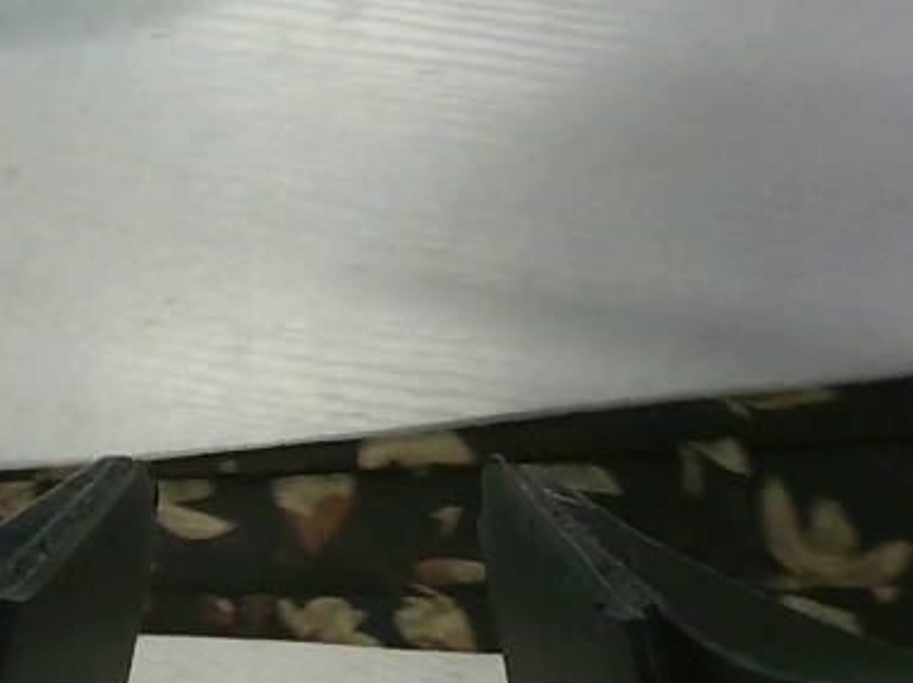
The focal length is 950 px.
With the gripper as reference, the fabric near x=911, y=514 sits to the right.
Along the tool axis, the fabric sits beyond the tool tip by 20 mm.
